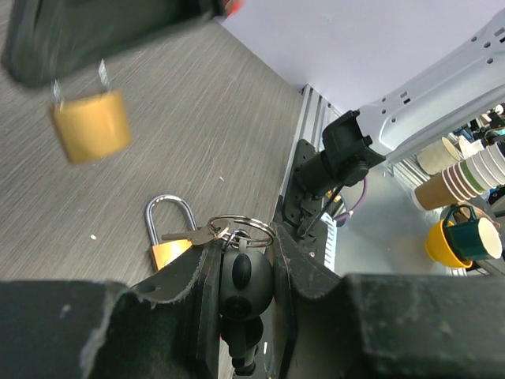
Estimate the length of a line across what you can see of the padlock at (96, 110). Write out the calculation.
True span ≈ 3.1 cm
Endpoints: (55, 128), (122, 100)
Span in pixels = √((122 − 55)² + (128 − 100)²) = 73 px
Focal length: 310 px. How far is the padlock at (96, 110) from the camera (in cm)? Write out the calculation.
Depth = focal length × true span / span in pixels = 310 × 3.1 / 73 = 13.2 cm
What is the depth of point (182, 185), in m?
0.389
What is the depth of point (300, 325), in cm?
6.1
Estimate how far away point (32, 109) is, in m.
0.319
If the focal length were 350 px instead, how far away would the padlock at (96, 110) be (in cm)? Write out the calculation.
Depth = focal length × true span / span in pixels = 350 × 3.1 / 73 = 14.9 cm
